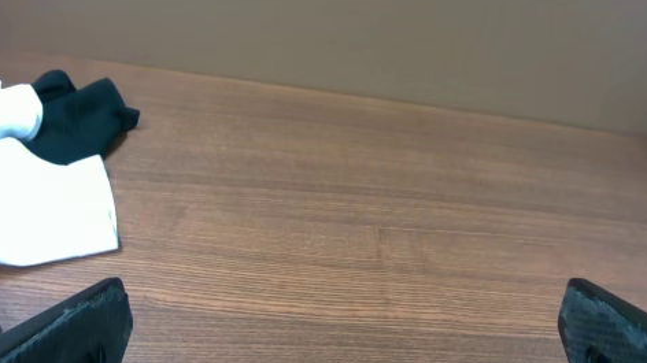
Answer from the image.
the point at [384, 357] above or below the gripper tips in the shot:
below
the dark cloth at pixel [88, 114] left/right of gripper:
left
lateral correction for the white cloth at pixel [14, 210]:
left
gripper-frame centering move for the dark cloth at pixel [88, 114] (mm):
left 255 / down 93
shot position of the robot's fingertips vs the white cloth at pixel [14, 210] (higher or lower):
lower
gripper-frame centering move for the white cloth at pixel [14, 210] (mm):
left 241 / down 111
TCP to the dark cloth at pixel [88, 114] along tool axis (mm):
330
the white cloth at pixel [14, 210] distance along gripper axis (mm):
193
